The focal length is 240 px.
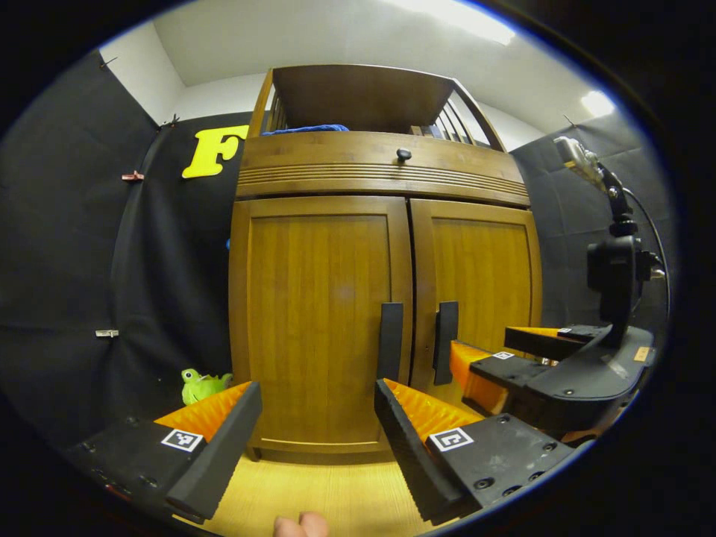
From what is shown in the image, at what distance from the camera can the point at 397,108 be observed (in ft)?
2.199

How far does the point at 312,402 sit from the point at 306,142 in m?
0.503

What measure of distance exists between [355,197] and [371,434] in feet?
1.498

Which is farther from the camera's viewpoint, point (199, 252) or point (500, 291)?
point (199, 252)

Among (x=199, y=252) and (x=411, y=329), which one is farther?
(x=199, y=252)

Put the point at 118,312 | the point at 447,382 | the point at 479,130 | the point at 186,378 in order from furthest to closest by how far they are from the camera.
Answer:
the point at 479,130 → the point at 118,312 → the point at 186,378 → the point at 447,382

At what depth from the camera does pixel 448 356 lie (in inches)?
12.25

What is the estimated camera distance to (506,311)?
36.3 centimetres

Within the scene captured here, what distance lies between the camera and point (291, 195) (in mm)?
353

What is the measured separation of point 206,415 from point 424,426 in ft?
0.355

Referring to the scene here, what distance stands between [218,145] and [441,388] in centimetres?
117.5

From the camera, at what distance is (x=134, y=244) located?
609 mm

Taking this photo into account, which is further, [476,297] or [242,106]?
[242,106]

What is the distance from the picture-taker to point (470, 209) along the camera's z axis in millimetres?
368

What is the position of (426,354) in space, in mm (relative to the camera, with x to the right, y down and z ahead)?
(112, 150, 341)

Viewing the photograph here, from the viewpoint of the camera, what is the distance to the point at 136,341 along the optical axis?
566mm

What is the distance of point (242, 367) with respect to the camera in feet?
1.009

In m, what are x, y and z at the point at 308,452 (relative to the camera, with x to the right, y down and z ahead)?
(-0.071, 0.388, 0.311)

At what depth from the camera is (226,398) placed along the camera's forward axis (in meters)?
0.105

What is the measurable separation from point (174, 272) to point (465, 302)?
888mm

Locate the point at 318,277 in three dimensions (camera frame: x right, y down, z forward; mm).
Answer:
(-57, 14, 341)

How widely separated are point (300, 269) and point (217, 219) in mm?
610

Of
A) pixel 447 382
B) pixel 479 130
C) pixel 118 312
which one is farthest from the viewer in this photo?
pixel 479 130
